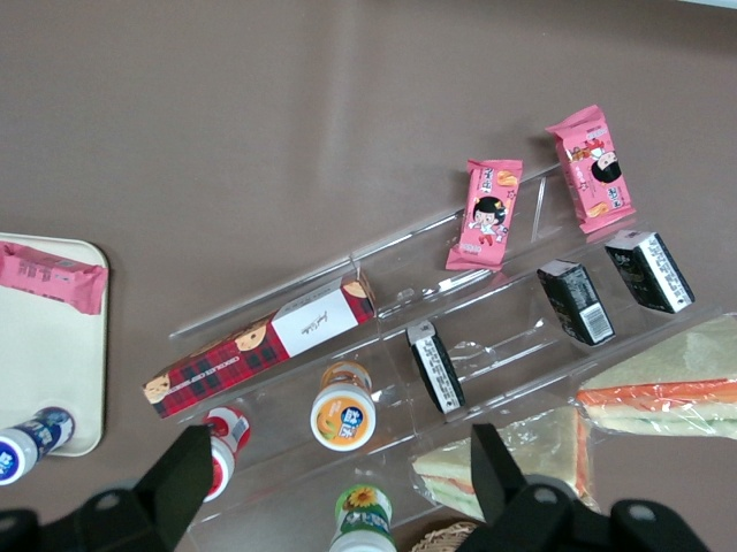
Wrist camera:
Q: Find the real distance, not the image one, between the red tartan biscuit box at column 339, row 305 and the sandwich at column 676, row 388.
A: The distance from the red tartan biscuit box at column 339, row 305 to the sandwich at column 676, row 388 is 27.9 centimetres.
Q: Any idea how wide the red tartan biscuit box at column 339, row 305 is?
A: The red tartan biscuit box at column 339, row 305 is roughly 4.3 centimetres across.
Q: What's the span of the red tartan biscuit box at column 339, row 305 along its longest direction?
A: The longest measurement of the red tartan biscuit box at column 339, row 305 is around 24.0 centimetres.
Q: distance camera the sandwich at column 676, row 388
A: The range from the camera to the sandwich at column 676, row 388 is 32.7 centimetres.
